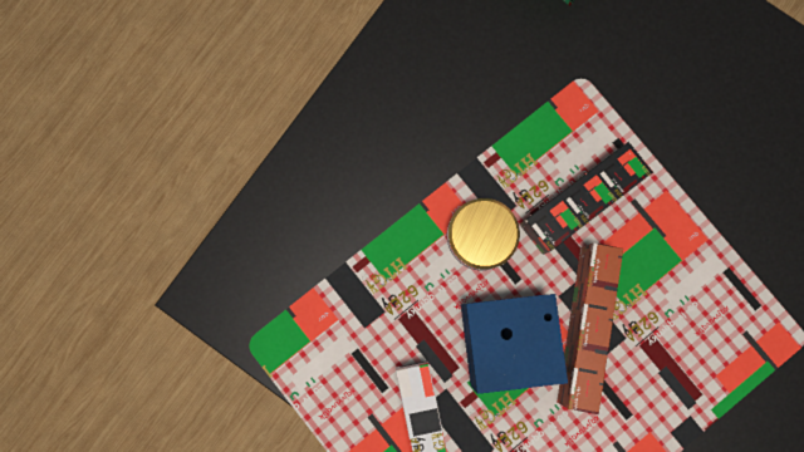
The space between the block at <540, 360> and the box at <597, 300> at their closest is 0.009 m.
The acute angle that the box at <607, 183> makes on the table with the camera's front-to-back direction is 49°.
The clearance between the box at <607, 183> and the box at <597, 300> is 0.021 m.
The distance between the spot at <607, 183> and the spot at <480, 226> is 0.157 m.
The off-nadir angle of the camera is 7°.
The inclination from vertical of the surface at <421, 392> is 90°.
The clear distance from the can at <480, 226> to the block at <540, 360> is 0.037 m.
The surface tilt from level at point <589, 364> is 0°.
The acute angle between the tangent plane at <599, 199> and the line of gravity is 90°.
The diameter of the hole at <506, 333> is 0.014 m.
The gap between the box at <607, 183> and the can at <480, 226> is 0.007 m.
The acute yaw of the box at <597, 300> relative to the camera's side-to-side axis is 80°.
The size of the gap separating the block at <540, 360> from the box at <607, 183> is 0.049 m.
